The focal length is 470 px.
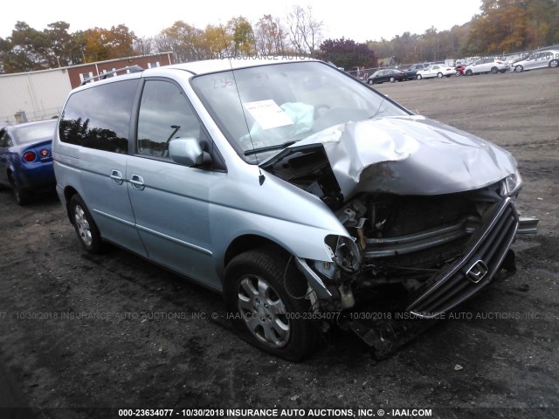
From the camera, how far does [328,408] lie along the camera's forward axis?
2.60 metres

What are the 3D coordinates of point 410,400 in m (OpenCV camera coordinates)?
(0.71, 1.04, 2.56)

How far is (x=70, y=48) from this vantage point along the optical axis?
7375 centimetres

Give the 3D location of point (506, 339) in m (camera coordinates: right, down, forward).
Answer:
(1.44, 0.83, 2.99)

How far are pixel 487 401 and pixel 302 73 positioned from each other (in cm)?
281

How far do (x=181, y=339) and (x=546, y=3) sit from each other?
3004 inches

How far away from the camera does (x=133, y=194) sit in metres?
4.03

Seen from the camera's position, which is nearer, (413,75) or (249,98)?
(249,98)

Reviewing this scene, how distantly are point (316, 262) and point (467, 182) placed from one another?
1.01m

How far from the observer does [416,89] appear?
2814 cm

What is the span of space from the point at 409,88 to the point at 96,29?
57.9 metres

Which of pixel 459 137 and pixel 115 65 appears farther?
pixel 115 65

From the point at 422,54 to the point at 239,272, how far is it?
82.6m

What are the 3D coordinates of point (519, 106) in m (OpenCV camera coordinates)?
(6.88, -2.95, 13.46)

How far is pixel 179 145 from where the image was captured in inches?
124

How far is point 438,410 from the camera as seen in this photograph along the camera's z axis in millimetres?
2457

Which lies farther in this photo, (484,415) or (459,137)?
(459,137)

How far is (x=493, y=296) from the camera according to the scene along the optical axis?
350cm

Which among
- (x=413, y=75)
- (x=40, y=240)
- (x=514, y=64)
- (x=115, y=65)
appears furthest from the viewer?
(x=115, y=65)

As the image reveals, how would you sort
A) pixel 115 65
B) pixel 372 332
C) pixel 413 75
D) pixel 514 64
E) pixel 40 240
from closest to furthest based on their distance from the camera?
pixel 372 332, pixel 40 240, pixel 514 64, pixel 413 75, pixel 115 65

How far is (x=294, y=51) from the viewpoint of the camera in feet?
16.5

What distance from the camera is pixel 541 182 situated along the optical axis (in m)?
6.12

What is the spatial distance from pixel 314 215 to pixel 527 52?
5133cm
